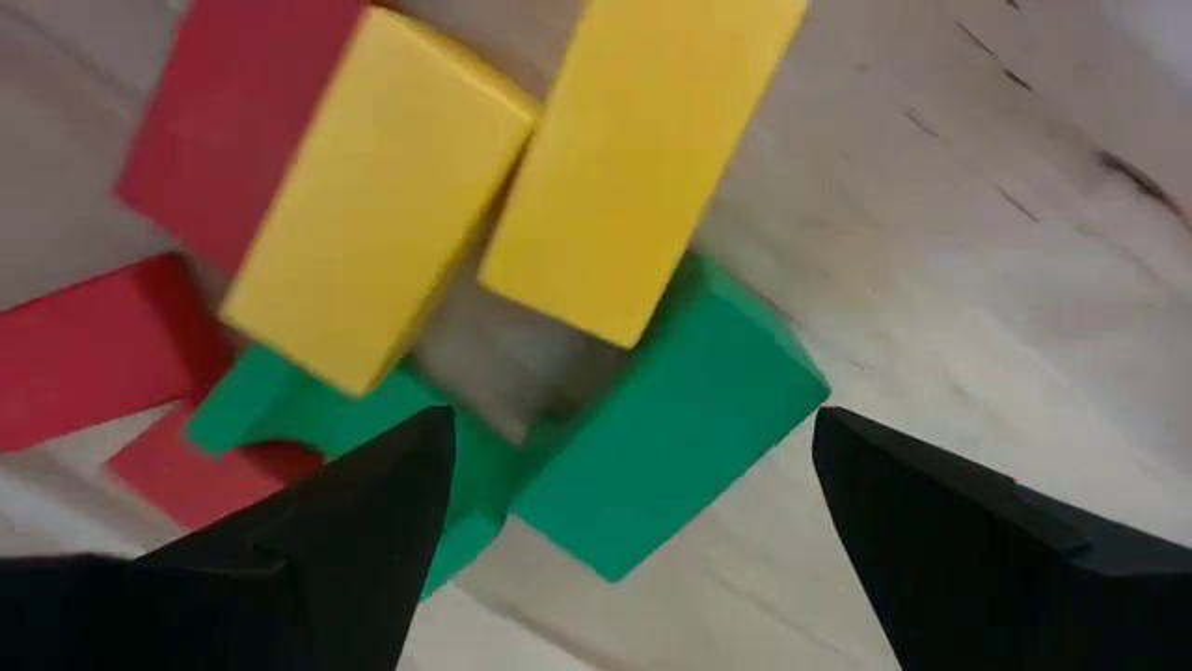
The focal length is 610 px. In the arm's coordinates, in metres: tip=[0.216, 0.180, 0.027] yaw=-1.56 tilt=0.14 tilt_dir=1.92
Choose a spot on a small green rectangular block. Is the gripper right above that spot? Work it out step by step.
Small green rectangular block: at (673, 438)
Where the gripper would land: (650, 418)
Error right in the picture: about 0.004 m
Error up in the picture: about -0.004 m
Picture right, in the arm's axes = (cos(yaw), sin(yaw)) = (cos(-1.56), sin(-1.56)) = (0.011, -1.000)
Picture up, in the arm's axes = (-sin(yaw), cos(yaw)) = (1.000, 0.011)
Move = error right * picture right + error up * picture up = 0.004 * (0.011, -1.000) + (-0.004) * (1.000, 0.011) = (-0.004, -0.004) m
Goal = tip + move = (0.216, 0.180) + (-0.004, -0.004) = (0.212, 0.176) m
Length of the move = sqrt((-0.004)^2 + (-0.004)^2) = 0.006 m
Lined up (within 0.02 m)? 0.006 < 0.02, so yes
